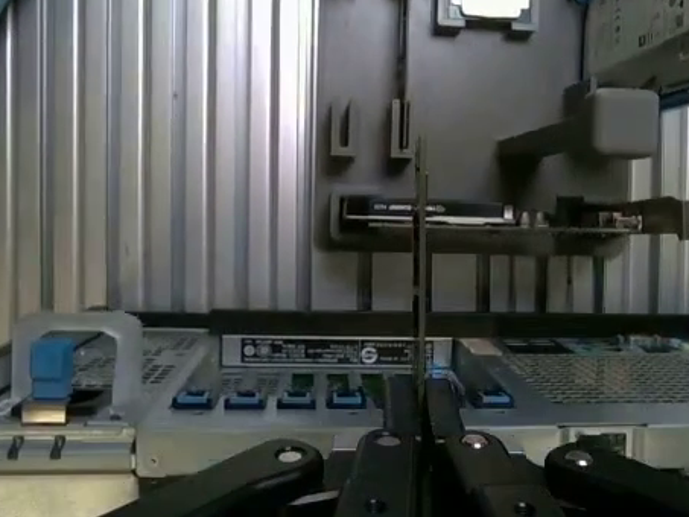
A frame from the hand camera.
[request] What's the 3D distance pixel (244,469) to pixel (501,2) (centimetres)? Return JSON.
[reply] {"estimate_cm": 34.3}
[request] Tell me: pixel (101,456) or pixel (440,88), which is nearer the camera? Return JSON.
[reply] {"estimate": "pixel (101,456)"}
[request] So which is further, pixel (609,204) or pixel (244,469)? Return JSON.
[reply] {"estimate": "pixel (609,204)"}
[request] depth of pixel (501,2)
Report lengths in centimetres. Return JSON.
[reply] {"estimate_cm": 35.9}
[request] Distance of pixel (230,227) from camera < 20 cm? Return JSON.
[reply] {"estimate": false}
